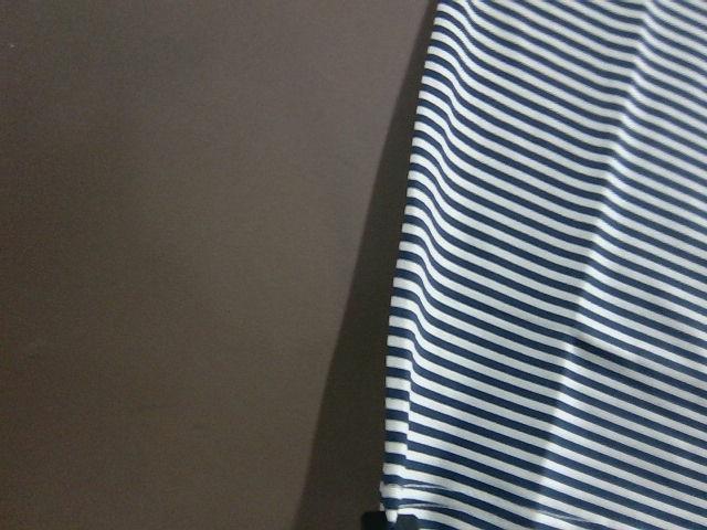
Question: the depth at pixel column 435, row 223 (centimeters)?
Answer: Its depth is about 22 centimeters.

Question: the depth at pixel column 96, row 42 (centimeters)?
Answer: Its depth is about 20 centimeters.

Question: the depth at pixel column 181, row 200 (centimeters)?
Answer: Its depth is about 20 centimeters.

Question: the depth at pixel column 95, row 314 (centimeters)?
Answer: Its depth is about 19 centimeters.

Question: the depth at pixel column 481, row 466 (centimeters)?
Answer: Its depth is about 21 centimeters.

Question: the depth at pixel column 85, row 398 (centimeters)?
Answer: Its depth is about 19 centimeters.

